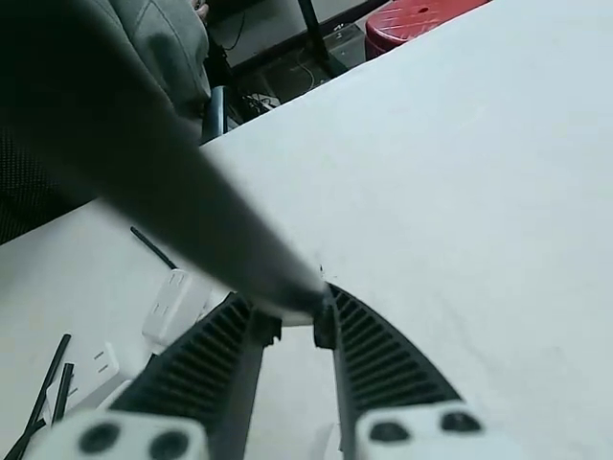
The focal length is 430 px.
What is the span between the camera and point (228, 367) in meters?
0.093

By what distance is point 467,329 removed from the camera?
228mm

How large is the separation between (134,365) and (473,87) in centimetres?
32.2

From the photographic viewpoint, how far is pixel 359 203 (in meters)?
0.309

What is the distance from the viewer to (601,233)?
0.236 meters

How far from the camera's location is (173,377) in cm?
8.8

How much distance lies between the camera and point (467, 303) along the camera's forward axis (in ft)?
0.777

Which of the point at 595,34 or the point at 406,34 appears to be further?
the point at 406,34

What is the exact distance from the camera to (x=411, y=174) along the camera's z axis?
310 millimetres

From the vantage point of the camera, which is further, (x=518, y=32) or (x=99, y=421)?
(x=518, y=32)

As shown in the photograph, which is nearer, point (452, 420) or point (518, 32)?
point (452, 420)

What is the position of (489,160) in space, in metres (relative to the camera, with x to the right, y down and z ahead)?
(0.127, -0.042, 0.294)

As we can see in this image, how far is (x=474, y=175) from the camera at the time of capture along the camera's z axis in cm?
29.0

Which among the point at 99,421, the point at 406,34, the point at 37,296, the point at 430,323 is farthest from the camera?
the point at 406,34

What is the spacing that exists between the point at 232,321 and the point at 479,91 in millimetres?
308

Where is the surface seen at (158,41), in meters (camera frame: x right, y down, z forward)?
(-0.176, -0.224, 0.539)

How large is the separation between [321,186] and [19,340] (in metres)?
0.266

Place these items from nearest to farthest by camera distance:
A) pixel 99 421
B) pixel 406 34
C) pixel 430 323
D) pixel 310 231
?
pixel 99 421 → pixel 430 323 → pixel 310 231 → pixel 406 34

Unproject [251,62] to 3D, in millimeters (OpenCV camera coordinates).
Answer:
(-168, -544, 1477)

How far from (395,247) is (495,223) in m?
0.061

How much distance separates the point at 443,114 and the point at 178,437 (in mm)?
319

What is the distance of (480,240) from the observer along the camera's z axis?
0.849 ft

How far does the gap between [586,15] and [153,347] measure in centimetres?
42.2
